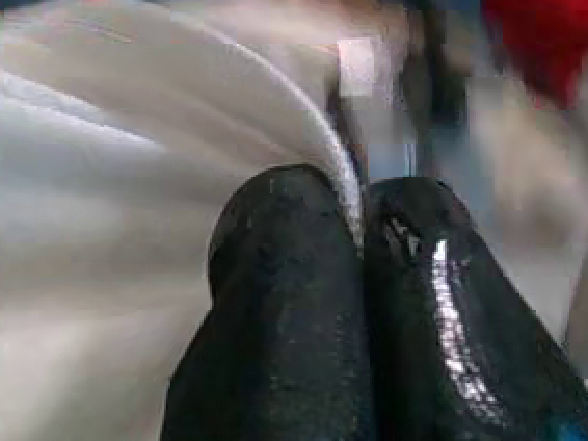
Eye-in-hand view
the spot at pixel (179, 161) distance to camera	0.105 meters
the spot at pixel (67, 198) or the spot at pixel (223, 15) farther away	the spot at pixel (223, 15)
measured depth of the spot at pixel (119, 196)	0.107 meters
